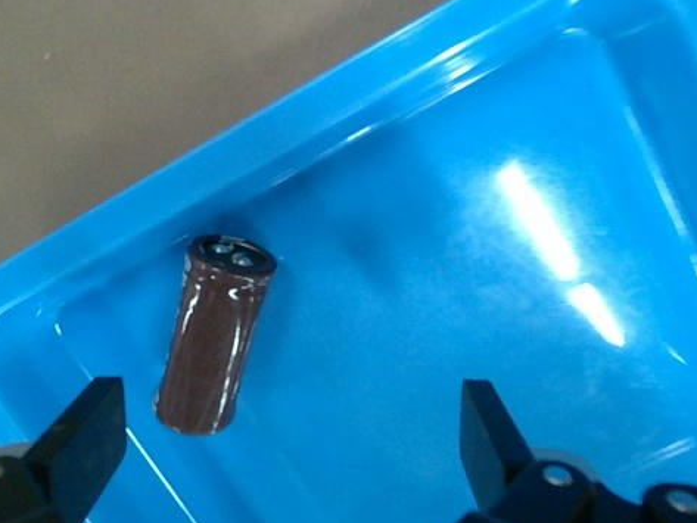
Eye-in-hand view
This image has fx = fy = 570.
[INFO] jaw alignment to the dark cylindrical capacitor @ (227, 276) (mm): 20 to the left, 37 up
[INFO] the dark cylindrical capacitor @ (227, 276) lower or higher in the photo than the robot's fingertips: higher
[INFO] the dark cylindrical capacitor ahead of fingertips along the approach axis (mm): 10
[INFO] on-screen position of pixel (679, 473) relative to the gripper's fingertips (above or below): below
